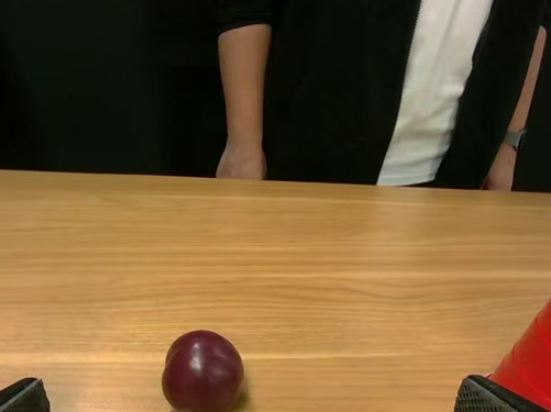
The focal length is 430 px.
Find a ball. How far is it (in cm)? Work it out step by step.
Pixel: (202, 374)
Opposite edges: (162, 375), (243, 375)
Size in the image = 243 - 162 = 81 px
Physical size ≈ 4.9 cm
Depth = focal length * physical size / size in the image = 430 * 4.9 / 81 = 26.0 cm
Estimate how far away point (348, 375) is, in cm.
31.1
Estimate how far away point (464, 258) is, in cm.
47.6
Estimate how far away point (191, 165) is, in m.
0.69
